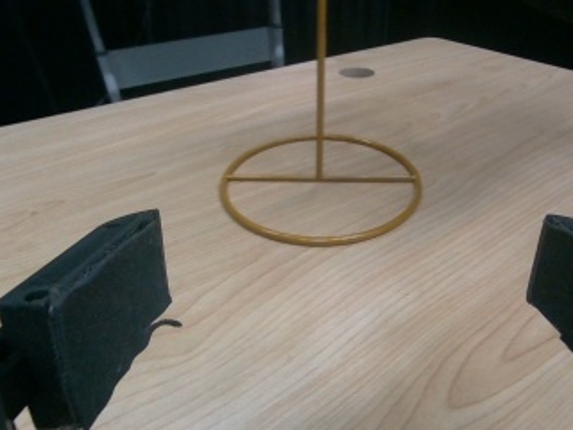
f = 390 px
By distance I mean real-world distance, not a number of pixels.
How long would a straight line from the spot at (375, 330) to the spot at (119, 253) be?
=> Approximately 155 millimeters.
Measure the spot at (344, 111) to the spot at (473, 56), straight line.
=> Approximately 309 millimeters.
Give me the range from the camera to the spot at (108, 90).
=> Approximately 1582 millimeters.
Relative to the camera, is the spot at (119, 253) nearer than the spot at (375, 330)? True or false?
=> True.
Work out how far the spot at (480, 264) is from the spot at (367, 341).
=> Approximately 94 millimeters.
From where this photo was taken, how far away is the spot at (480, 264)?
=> Approximately 232 millimeters.
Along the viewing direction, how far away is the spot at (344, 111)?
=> Approximately 431 millimeters.
